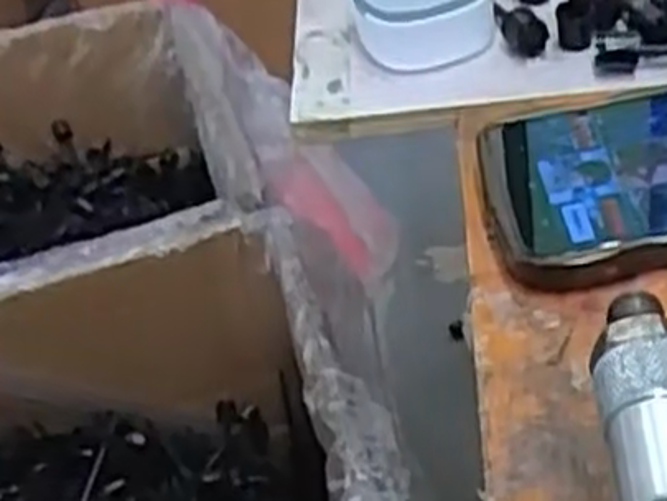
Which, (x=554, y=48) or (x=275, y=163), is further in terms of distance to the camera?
(x=275, y=163)

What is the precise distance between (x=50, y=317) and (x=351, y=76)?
0.423 m

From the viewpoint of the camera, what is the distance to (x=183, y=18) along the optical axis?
1063 mm

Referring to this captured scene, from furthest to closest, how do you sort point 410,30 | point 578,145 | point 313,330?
1. point 313,330
2. point 410,30
3. point 578,145

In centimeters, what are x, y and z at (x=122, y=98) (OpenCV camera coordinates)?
(-18.1, -13.2, 108.1)

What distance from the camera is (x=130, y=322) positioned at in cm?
84.7

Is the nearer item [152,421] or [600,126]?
[600,126]

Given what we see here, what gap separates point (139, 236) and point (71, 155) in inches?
12.50

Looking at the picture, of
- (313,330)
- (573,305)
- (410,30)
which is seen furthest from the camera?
(313,330)

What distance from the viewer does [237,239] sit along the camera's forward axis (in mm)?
818

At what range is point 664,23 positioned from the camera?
44.9cm

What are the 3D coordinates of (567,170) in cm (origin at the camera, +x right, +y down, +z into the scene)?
(7.8, -2.7, 38.8)

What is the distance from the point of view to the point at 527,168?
1.283 feet

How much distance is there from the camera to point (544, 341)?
0.352 m

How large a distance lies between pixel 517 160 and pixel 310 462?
566 millimetres

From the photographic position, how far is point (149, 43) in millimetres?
1067

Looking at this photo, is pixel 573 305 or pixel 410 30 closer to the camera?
pixel 573 305

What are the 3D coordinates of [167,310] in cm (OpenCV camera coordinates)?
(-11.4, 4.3, 84.4)

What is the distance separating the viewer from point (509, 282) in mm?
367

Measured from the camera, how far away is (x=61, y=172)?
1080 mm

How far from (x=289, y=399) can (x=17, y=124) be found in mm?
387

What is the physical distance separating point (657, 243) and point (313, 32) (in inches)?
7.83

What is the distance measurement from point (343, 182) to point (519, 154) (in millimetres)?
716
